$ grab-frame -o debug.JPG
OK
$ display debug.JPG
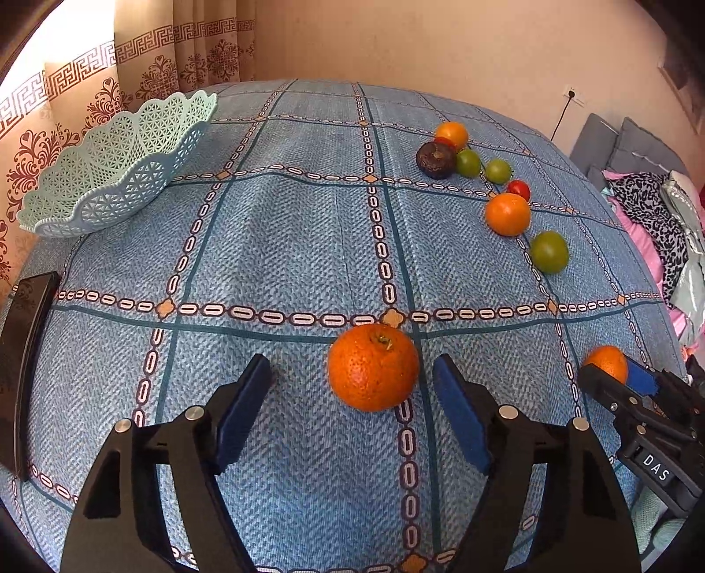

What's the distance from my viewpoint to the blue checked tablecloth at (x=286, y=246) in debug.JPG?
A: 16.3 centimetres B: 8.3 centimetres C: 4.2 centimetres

A: 16.3 centimetres

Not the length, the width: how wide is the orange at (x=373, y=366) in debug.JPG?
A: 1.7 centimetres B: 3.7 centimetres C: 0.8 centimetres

B: 3.7 centimetres

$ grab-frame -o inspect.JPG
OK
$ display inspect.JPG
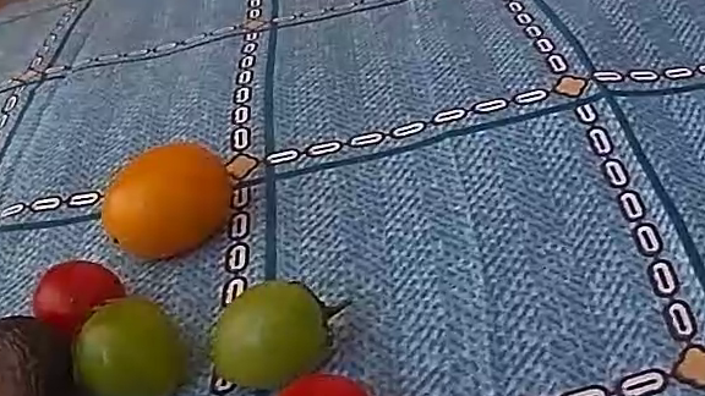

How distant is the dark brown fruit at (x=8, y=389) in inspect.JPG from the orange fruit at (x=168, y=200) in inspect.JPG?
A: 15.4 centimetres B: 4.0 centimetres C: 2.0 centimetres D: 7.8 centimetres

D: 7.8 centimetres

